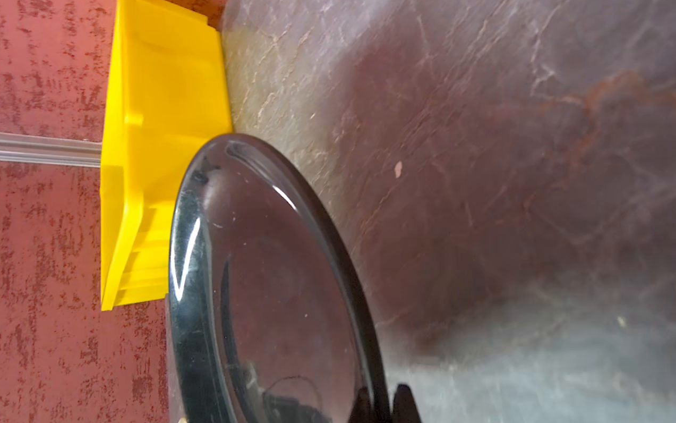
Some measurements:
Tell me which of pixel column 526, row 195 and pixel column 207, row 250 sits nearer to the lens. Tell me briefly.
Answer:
Going with pixel column 526, row 195.
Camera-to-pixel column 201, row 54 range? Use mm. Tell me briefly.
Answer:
I'd say 410 millimeters.
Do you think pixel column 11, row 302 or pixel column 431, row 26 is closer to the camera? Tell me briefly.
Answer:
That would be pixel column 431, row 26.
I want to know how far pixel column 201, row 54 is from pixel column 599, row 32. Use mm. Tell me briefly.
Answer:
398 millimeters or so.
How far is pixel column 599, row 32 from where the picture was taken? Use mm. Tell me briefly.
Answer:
I'd estimate 105 millimeters.
